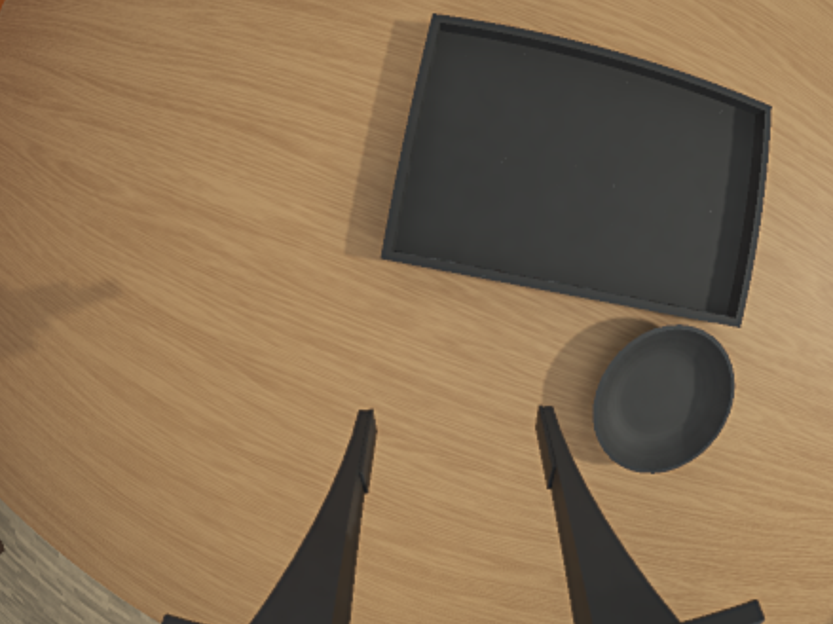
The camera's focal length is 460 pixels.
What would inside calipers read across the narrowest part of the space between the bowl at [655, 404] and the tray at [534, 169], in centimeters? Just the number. 0.5
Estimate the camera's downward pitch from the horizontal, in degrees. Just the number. 79
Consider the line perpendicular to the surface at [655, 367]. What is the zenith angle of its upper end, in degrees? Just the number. 1
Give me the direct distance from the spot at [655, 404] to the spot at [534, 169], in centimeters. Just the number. 17.9
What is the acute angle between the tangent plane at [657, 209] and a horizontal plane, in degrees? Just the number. 0
